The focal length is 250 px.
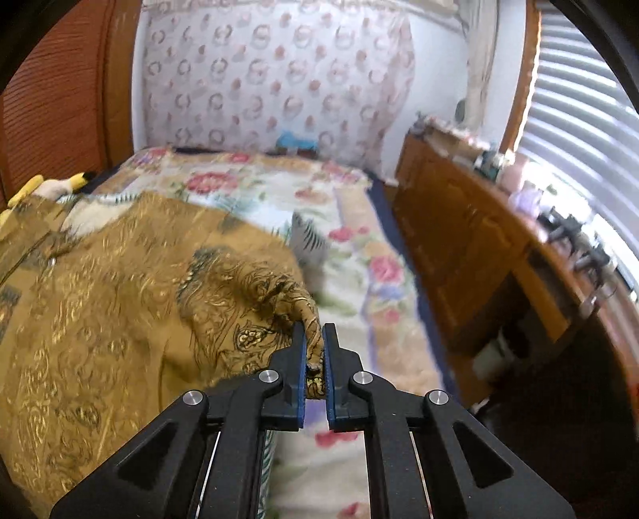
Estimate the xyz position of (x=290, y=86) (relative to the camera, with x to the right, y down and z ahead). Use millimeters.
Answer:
(-167, -1400, 1563)

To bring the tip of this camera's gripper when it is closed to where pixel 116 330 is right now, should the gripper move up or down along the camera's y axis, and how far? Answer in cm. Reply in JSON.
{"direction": "down", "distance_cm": 2.4}

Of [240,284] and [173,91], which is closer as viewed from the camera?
[240,284]

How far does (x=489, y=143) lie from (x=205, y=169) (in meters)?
1.752

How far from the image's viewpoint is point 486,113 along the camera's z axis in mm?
1210

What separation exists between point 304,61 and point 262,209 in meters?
1.833

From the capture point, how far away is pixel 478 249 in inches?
37.72

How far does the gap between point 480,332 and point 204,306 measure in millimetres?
1296

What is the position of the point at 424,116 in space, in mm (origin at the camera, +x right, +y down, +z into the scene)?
(830, -1094, 1446)

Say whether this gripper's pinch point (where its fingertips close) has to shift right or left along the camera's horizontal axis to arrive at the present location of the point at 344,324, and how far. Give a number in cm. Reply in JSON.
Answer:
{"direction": "right", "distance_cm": 7.4}

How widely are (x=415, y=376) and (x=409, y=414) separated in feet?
1.618

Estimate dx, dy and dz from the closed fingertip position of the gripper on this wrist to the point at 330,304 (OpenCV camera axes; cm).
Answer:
(4.3, 6.1, 46.1)

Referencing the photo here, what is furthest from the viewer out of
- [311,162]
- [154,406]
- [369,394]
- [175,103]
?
[175,103]

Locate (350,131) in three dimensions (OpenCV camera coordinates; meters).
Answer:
(0.315, -1.084, 1.784)

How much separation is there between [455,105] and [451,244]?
4.707ft

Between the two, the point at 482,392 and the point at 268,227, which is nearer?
the point at 268,227

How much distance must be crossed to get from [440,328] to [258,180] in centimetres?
124.2

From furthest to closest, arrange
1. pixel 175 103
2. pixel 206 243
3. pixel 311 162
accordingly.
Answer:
1. pixel 175 103
2. pixel 311 162
3. pixel 206 243

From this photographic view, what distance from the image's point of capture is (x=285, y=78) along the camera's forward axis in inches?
59.59

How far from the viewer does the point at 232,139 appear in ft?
5.993

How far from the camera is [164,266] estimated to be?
0.709 ft

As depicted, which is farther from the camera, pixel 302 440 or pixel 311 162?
pixel 311 162

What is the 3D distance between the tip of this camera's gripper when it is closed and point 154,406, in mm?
138

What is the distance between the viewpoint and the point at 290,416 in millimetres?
65

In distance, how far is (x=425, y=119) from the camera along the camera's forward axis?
55.25 inches

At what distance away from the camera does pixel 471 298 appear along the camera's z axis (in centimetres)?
98.4

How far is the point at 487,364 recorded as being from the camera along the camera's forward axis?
0.940 metres
